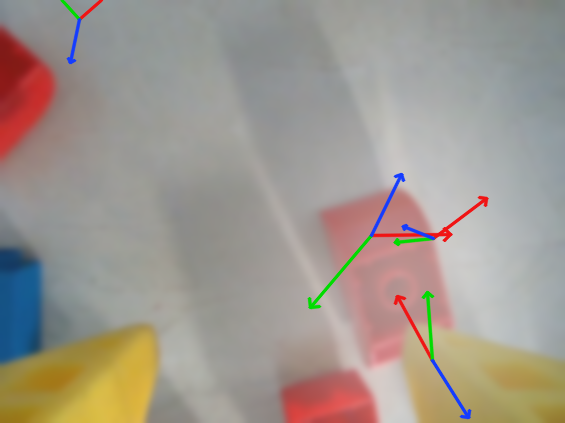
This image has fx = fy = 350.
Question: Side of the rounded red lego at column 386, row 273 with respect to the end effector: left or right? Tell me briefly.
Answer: Easy: right.

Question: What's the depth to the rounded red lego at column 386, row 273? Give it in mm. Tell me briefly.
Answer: Roughly 118 mm from the viewpoint.

